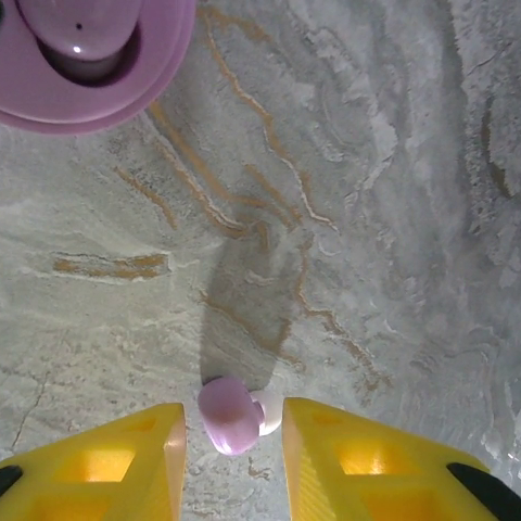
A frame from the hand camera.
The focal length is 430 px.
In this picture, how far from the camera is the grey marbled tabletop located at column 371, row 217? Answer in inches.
It's 4.6 in away.

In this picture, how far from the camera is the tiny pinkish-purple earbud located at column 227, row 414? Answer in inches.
It's 4.2 in away.

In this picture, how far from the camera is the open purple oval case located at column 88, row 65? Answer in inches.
It's 2.3 in away.

